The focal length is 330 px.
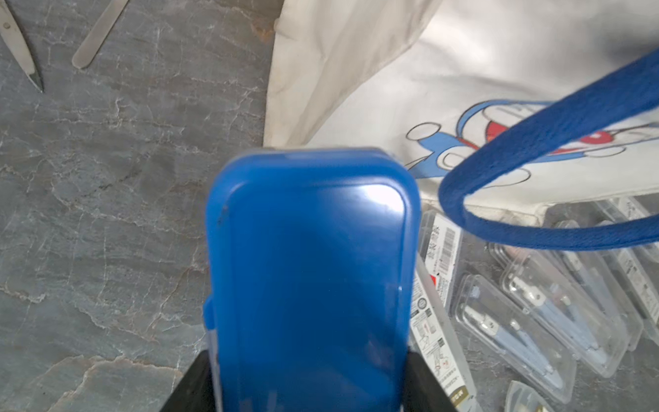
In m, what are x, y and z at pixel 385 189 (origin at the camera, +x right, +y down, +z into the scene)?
(0.012, -0.004, 0.074)

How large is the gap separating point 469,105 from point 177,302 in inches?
8.42

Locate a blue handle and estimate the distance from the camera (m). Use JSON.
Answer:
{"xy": [597, 113], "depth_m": 0.109}

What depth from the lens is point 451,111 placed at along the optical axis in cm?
19.0

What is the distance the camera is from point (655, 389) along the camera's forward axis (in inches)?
15.86

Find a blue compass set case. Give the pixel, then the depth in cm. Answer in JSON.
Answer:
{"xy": [309, 297], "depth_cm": 7.9}

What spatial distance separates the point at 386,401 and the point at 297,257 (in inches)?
1.74

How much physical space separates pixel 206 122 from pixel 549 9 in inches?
8.65

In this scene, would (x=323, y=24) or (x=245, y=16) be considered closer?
(x=323, y=24)

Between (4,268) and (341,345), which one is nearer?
(341,345)

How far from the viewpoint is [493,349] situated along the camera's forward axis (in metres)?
0.319

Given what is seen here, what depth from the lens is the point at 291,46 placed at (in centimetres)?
26.8

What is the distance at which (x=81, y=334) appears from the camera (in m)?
0.200

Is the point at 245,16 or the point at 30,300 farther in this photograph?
the point at 245,16

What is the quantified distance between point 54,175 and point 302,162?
220mm

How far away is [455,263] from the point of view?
0.303m

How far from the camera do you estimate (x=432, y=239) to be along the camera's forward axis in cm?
29.7

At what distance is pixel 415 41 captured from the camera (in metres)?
0.122

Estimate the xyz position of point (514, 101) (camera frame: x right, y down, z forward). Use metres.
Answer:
(0.086, -0.046, 0.159)
